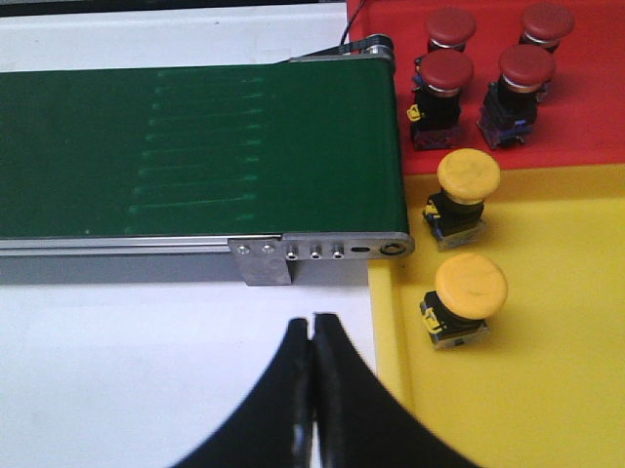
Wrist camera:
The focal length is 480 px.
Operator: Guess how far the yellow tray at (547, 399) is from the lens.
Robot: 11.9 inches
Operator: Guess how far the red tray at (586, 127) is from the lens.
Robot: 15.9 inches
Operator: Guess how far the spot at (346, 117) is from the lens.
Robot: 13.3 inches
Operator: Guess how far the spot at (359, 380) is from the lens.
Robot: 3.3 inches
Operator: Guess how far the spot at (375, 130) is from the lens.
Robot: 13.0 inches
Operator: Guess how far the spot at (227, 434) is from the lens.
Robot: 2.7 inches
